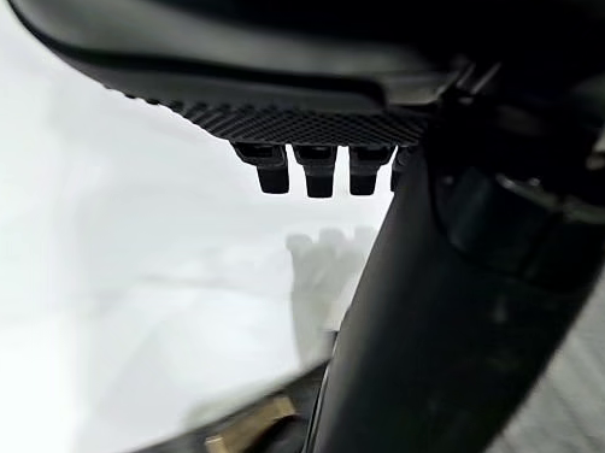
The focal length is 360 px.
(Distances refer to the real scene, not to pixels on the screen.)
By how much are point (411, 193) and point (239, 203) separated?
0.719ft

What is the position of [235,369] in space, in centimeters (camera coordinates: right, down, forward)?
(-4.0, 8.7, 22.6)

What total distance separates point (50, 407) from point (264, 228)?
157 mm

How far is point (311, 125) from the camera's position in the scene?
7.8 centimetres

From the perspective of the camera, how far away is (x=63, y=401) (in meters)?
0.220

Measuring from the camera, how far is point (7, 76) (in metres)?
0.305

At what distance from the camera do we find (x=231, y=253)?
256 millimetres

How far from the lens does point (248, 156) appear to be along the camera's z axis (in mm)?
135

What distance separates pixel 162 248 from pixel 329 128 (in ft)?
0.682

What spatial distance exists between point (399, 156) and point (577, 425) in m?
0.703

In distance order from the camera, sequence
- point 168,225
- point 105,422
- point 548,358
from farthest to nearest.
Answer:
point 168,225 > point 105,422 > point 548,358

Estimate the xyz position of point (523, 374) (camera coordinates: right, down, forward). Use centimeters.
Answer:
(3.6, 2.4, 5.5)

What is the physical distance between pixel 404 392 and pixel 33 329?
24.8 cm

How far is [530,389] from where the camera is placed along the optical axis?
59 millimetres

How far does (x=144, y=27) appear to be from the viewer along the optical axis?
0.181 feet

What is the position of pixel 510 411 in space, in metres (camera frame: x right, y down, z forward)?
(0.037, 0.033, 0.061)

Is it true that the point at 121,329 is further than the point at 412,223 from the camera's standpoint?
Yes

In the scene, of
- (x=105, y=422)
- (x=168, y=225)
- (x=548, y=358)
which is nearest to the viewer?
(x=548, y=358)

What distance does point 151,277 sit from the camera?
24.9 centimetres

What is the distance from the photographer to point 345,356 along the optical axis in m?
0.081

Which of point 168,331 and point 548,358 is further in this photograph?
point 168,331

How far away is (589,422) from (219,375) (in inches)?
26.39
